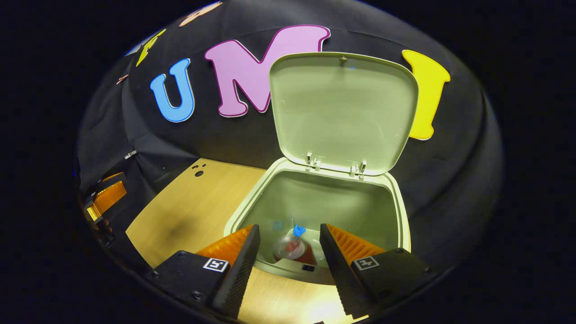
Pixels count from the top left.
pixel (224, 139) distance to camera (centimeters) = 52.4
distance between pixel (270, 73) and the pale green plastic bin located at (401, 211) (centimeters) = 25.6
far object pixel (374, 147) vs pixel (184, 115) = pixel (184, 115)
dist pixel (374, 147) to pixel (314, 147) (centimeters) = 9.0
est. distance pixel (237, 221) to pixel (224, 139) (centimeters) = 46.3
